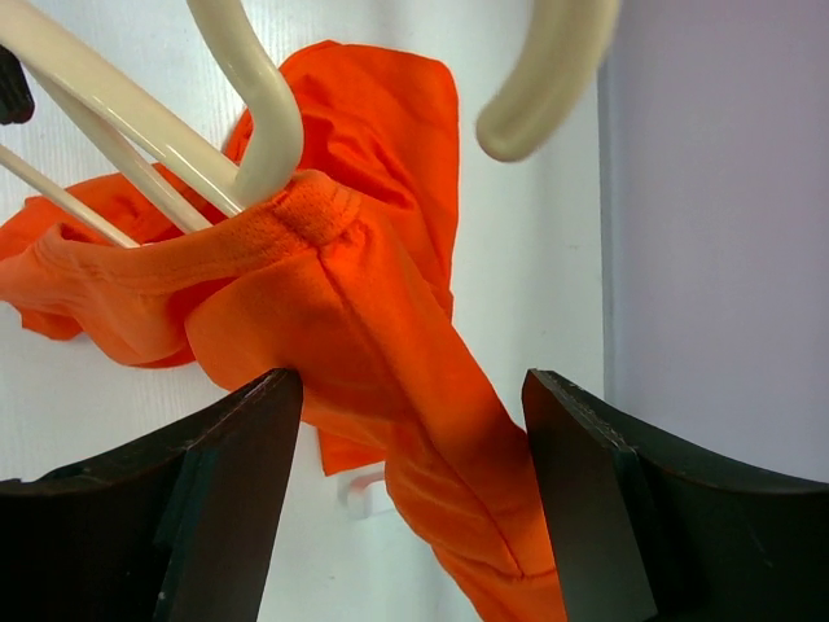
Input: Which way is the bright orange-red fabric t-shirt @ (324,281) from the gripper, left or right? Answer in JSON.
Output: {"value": "left"}
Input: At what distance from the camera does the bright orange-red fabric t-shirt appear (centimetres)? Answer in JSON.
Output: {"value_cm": 11.2}
